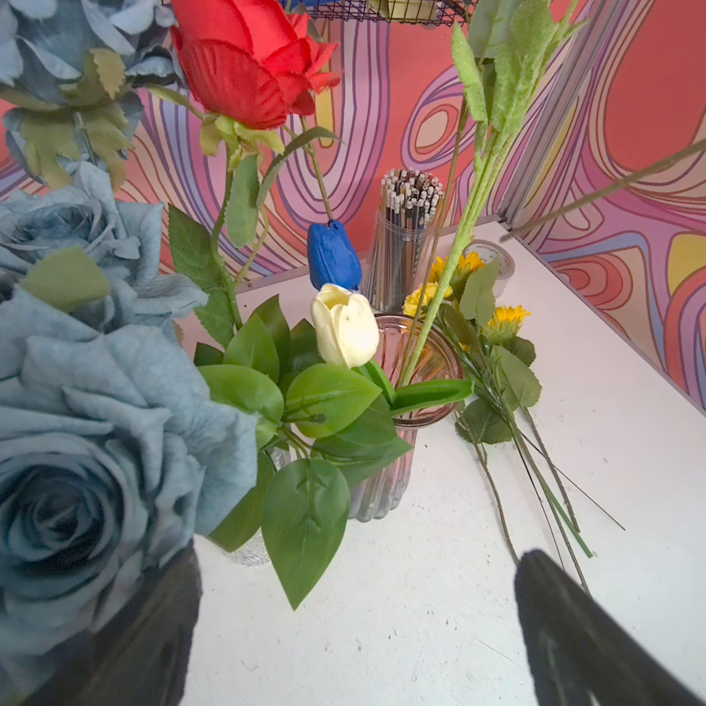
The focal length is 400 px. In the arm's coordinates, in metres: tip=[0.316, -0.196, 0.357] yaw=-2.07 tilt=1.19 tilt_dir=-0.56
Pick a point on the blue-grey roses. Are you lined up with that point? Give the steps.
Blue-grey roses: at (46, 507)
Going straight down, the gripper lands at: (295, 674)
Error right in the image ~ -0.068 m
Error up in the image ~ 0.006 m
Image right, in the arm's axes = (cos(yaw), sin(yaw)) = (cos(-2.07), sin(-2.07)) = (-0.479, -0.878)
Image up, in the arm's axes = (-sin(yaw), cos(yaw)) = (0.878, -0.479)
Move = error right * image right + error up * image up = -0.068 * (-0.479, -0.878) + 0.006 * (0.878, -0.479) = (0.038, 0.057) m
New position = tip + move = (0.316, -0.196) + (0.038, 0.057) = (0.354, -0.139) m
Length of the move = sqrt(0.038**2 + 0.057**2) = 0.069 m
Lined up (within 0.02 m)? 0.069 >= 0.02, so no
